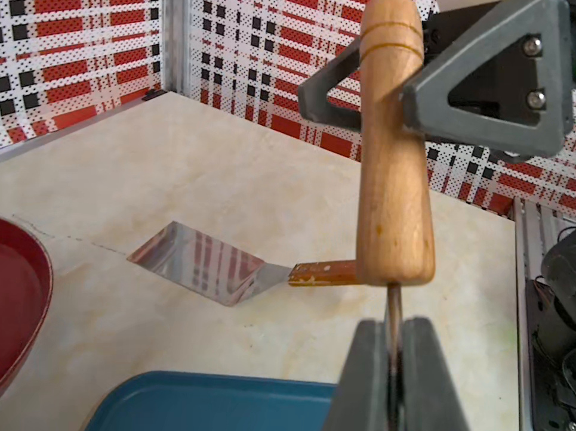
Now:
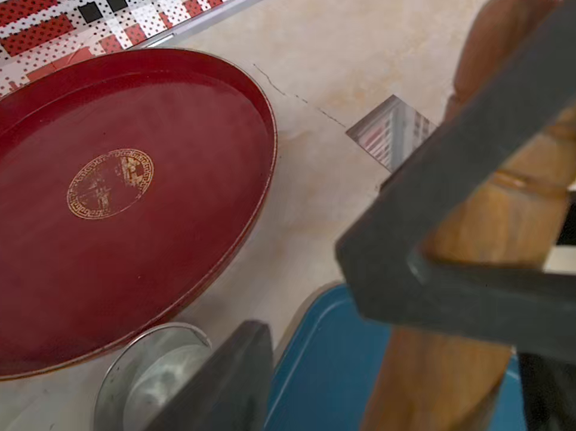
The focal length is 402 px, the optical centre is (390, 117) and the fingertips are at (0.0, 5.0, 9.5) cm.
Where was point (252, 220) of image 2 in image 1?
[21, 357]
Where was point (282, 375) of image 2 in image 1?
out of view
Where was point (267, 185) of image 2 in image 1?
[41, 320]
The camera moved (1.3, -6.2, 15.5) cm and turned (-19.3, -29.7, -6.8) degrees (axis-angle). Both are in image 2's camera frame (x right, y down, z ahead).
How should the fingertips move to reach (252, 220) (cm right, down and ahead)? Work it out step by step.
Match in image 1: (21, 357)
Lens distortion: small, but non-square pixels can throw off triangulation
Depth ~ 31.8 cm
Right of the camera ~ -10.9 cm
Down from the camera ~ 7.7 cm
Offset = (right, down, depth) - fingertips = (-10.9, 7.7, 31.8) - (0.0, 5.0, 9.5) = (-10.9, 2.7, 22.3) cm
Between the fingers? no
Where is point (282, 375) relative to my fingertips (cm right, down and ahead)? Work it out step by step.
Match in image 1: out of view, so can't triangulate
Depth ~ 26.9 cm
Right of the camera ~ -7.2 cm
Down from the camera ~ 16.2 cm
Offset = (right, down, depth) - fingertips = (-7.2, 16.2, 26.9) - (0.0, 5.0, 9.5) = (-7.2, 11.2, 17.4) cm
Between the fingers? no
